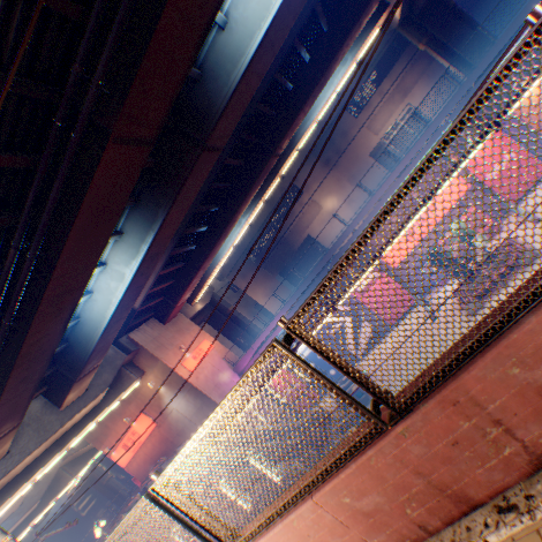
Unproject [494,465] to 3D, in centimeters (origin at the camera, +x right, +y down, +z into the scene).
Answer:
(177, 155, 281)

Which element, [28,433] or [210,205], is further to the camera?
[210,205]

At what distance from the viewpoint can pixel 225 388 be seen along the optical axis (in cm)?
2850

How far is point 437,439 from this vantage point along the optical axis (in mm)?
2875

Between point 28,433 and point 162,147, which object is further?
point 28,433

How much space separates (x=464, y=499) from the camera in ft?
9.71

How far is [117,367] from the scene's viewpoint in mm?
24507

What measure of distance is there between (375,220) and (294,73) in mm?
23591

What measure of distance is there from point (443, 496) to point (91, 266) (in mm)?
12265

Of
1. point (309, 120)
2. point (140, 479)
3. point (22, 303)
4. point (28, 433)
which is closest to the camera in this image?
point (22, 303)

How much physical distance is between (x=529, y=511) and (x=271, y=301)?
159 ft

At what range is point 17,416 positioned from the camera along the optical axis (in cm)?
1518

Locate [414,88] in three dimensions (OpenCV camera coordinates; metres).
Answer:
(15.03, -18.97, 40.59)

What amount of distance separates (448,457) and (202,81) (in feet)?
46.0

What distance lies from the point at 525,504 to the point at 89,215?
10.9 m

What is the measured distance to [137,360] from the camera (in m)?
27.5

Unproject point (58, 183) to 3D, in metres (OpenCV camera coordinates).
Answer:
(-5.33, -2.14, 9.43)

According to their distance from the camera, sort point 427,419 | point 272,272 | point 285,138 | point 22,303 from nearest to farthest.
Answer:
point 427,419 < point 22,303 < point 285,138 < point 272,272

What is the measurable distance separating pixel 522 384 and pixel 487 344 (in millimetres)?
450

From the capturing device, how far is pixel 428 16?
29136 millimetres

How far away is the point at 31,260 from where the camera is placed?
10.3 m

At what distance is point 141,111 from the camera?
31.4ft

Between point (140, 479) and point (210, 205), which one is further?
point (140, 479)
